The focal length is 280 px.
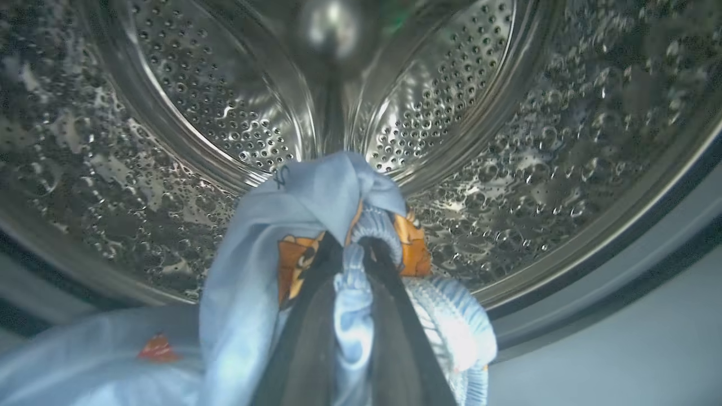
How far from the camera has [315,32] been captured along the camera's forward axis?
31.7cm

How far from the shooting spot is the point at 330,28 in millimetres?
315

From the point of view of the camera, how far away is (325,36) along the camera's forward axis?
32.0cm

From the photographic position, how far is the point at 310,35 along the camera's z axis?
0.319m

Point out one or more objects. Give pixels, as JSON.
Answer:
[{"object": "soft blue bear-print cloth garment", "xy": [316, 197]}]

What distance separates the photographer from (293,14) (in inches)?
11.95
